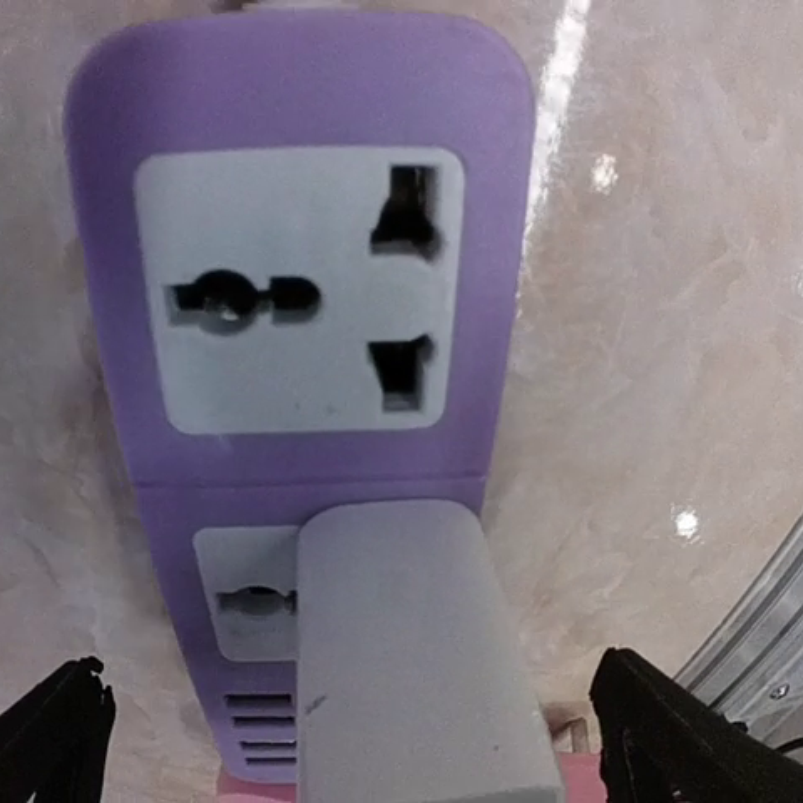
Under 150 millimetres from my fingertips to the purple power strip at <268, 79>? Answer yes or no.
yes

